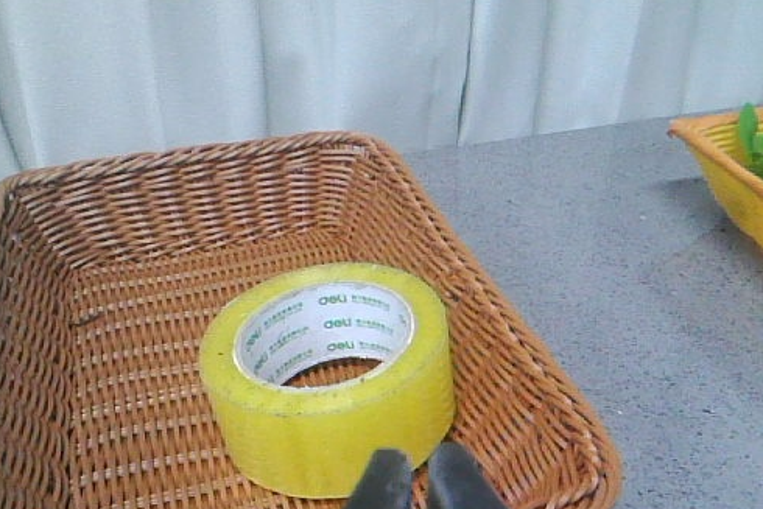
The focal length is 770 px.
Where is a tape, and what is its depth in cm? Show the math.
Pixel: (299, 441)
Edges: (215, 418), (447, 340)
Size in pixels = √((447 - 215)² + (418 - 340)²) = 245 px
Physical size ≈ 10.3 cm
Distance from the camera = focal length · physical size / size in pixels = 770 · 10.3 / 245 = 32.4 cm
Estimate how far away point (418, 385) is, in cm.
31.6
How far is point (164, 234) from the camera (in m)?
0.485
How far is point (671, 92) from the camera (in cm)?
72.2
